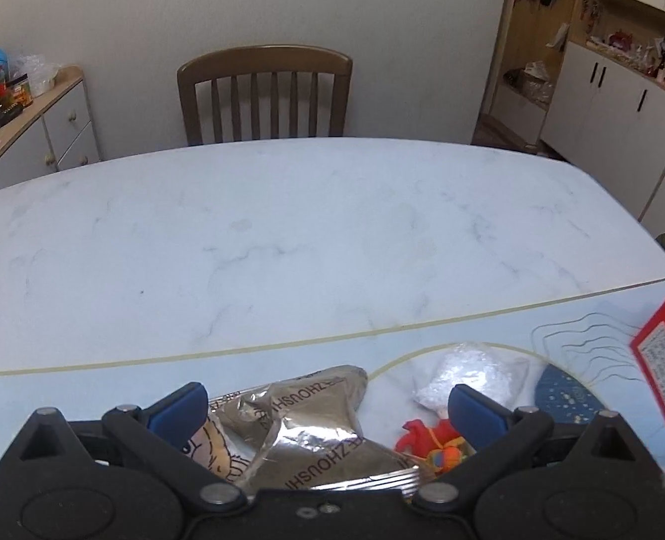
Q1. What's the distance from my viewpoint to the foil packets seen at (308, 433)?
A1. Estimated at 14.6 cm.

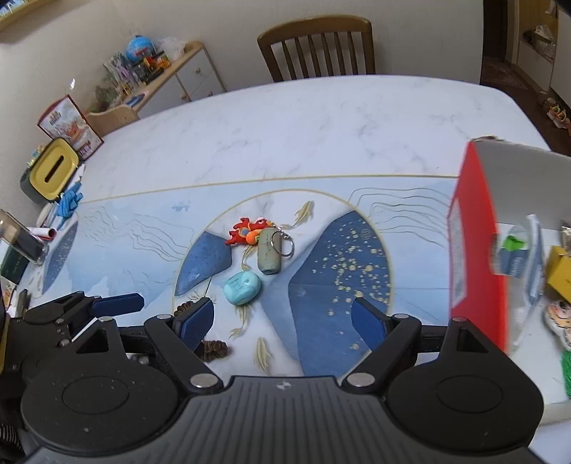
Q2. What's the distance from my viewpoint to the surface at (357, 195)?
A2. Estimated at 30.7 cm.

